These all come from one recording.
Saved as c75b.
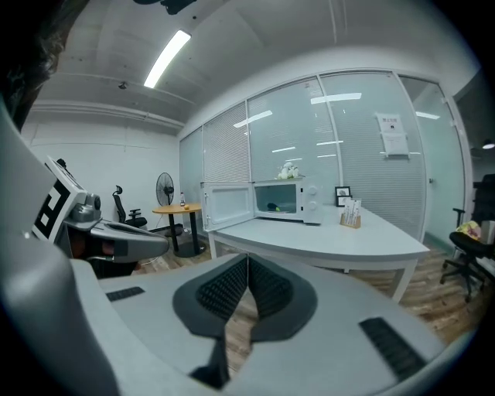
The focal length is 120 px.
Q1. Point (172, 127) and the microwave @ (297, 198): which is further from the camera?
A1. point (172, 127)

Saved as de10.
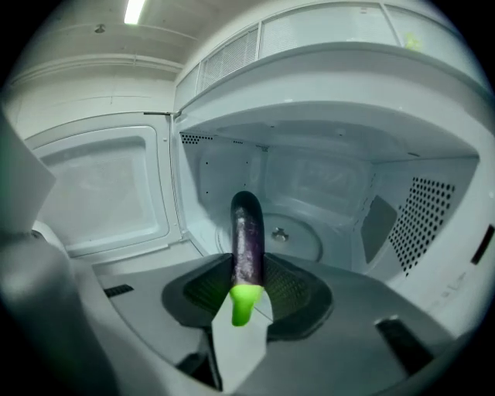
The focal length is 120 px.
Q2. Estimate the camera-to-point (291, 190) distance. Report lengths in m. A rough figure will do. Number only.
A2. 0.3

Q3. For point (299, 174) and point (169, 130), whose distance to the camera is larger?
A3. point (299, 174)

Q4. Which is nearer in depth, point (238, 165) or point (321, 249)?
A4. point (321, 249)

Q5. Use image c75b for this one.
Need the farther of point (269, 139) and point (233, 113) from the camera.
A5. point (233, 113)

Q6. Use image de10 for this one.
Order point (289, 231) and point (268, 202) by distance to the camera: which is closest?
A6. point (289, 231)

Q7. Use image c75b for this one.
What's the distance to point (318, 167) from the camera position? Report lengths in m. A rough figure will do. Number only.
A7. 1.1

